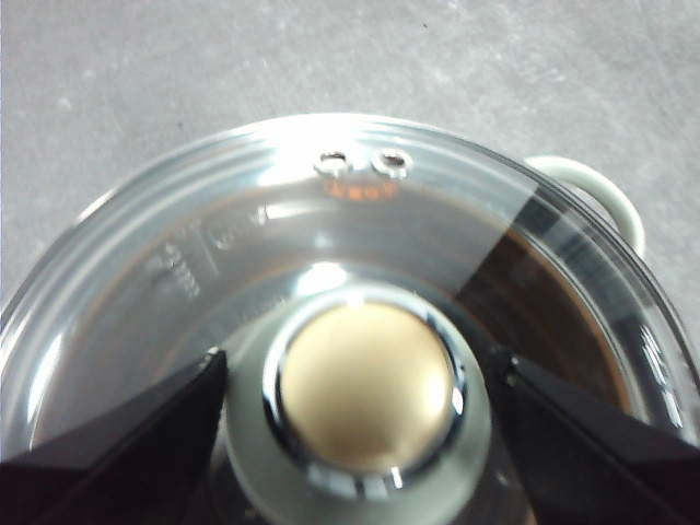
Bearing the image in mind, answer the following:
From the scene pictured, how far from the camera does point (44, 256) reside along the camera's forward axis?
0.182 metres

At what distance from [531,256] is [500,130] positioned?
0.218m

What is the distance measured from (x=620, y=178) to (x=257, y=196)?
0.301 meters

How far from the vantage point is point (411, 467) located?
0.345 feet

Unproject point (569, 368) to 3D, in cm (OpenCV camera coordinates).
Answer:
(8.6, 4.3, 20.3)

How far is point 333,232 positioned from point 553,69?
1.042ft

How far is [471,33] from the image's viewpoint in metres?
0.439

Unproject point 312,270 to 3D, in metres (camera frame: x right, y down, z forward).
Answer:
(-0.020, 0.003, 0.210)

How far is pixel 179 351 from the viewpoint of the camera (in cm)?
20.2

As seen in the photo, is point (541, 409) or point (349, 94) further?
point (349, 94)

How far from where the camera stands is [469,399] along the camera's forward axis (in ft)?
0.389

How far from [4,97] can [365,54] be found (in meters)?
0.286

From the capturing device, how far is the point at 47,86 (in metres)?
0.390

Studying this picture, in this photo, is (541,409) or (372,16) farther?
(372,16)

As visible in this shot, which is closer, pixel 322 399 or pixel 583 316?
pixel 322 399

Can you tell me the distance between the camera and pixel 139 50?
1.343 ft

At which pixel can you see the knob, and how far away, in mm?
(364, 383), 112 mm

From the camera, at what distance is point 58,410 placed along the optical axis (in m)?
0.177

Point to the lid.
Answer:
(273,218)
